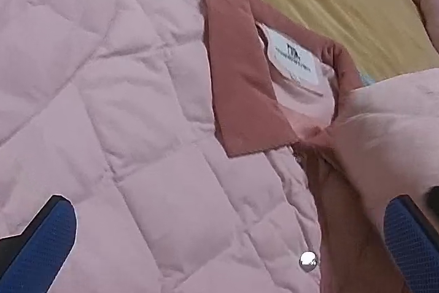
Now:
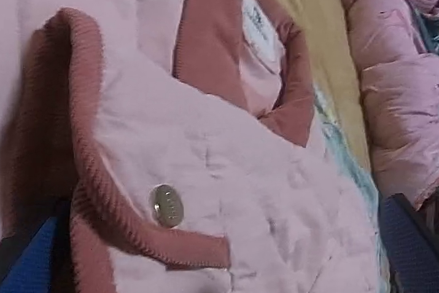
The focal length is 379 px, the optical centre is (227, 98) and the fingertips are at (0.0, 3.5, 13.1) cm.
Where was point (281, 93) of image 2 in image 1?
[336, 108]
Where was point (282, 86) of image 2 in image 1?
[336, 102]
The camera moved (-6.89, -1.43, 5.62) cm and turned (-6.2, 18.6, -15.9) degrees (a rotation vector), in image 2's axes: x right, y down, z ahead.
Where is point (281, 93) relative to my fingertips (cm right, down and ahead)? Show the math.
Match in image 1: (336, 108)
Lens distortion: small
Without the rotation = (336, 108) rotated by (6.2, -18.6, 15.9) degrees = (211, 79)
Shift in x = 211 - 281 = -70 px
Pixels from centre = 211 - 227 = -16 px
Depth = (focal length * move right - pixels from centre * move ahead) / shift = (379 * (-6.89) - (-16) * 5.62) / (-70) = (-2611.31 - (-89.92)) / (-70) = -2521.39 / (-70) = 36.0 cm
Right of the camera = (x - centre x) * depth / focal length = (281 - 227) * 36.0 / 379 = 5.1 cm
Down from the camera = (y - centre y) * depth / focal length = (93 - 98) * 36.0 / 379 = -0.5 cm
Offset = (right, down, depth) - fingertips = (5.1, -0.5, 36.0) - (0.0, 3.5, 13.1) = (5.1, -4.0, 22.9) cm
Between the fingers? no
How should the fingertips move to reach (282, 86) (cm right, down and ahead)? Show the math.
Match in image 1: (336, 102)
Lens distortion: small
Without the rotation = (336, 102) rotated by (6.2, -18.6, 15.9) degrees = (212, 74)
Shift in x = 212 - 282 = -70 px
Pixels from centre = 212 - 227 = -15 px
Depth = (focal length * move right - pixels from centre * move ahead) / shift = (379 * (-6.89) - (-15) * 5.62) / (-70) = (-2611.31 - (-84.3)) / (-70) = -2527.01 / (-70) = 36.1 cm
Right of the camera = (x - centre x) * depth / focal length = (282 - 227) * 36.1 / 379 = 5.2 cm
Down from the camera = (y - centre y) * depth / focal length = (86 - 98) * 36.1 / 379 = -1.1 cm
Offset = (right, down, depth) - fingertips = (5.2, -1.1, 36.1) - (0.0, 3.5, 13.1) = (5.2, -4.6, 23.0) cm
Between the fingers? no
